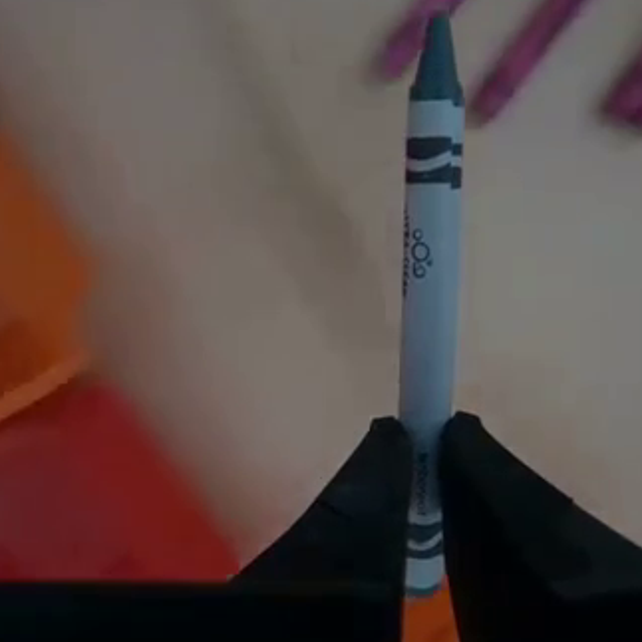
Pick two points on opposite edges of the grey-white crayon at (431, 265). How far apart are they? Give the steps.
Actual size ≈ 9.1 cm
Edges: (422, 597), (438, 17)
Size in the image = √((438 - 422)² + (597 - 17)²) = 580 px
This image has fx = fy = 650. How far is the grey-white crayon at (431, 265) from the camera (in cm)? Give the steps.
Distance from the camera = focal length · actual size / size in the image = 650 · 9.1 / 580 = 10.2 cm
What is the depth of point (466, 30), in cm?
17.1
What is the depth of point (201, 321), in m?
0.201
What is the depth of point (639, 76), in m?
0.175
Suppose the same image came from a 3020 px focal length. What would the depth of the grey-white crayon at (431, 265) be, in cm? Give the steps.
Distance from the camera = focal length · actual size / size in the image = 3020 · 9.1 / 580 = 47.4 cm
